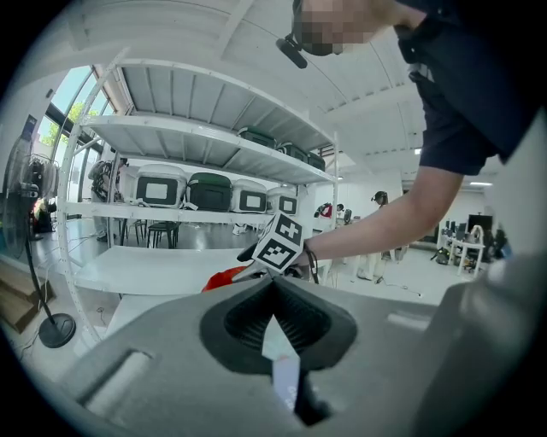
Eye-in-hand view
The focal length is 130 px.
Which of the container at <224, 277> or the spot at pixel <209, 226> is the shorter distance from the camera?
The container at <224, 277>
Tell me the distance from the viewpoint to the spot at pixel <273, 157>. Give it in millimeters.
780 millimeters
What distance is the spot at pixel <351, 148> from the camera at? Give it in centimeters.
266 centimeters
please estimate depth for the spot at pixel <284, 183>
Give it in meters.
1.61 meters
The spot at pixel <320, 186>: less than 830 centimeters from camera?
Yes
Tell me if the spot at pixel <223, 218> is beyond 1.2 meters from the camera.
No
